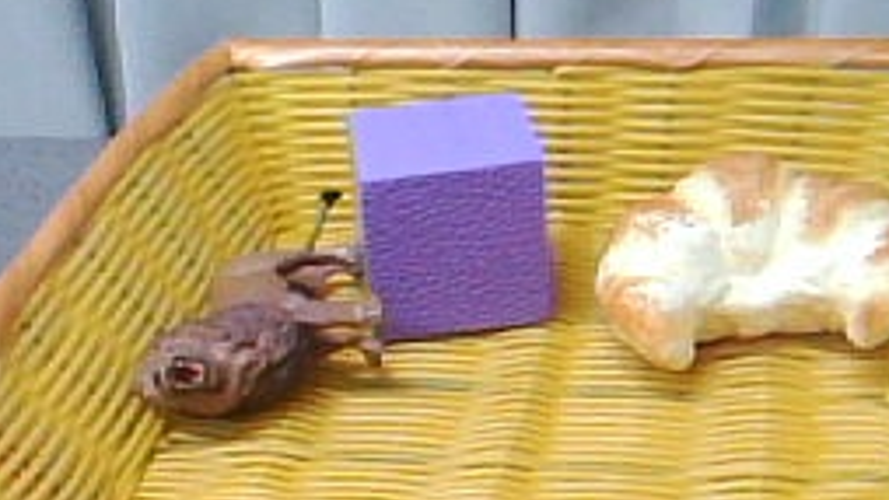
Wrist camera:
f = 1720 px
How far does the purple block lie from the point of view of this shot? In centimeters, please. Tell me briefly.
About 54.1 centimetres.
Let me know whether the purple block exceeds 10 centimetres in width. (yes/no)
no
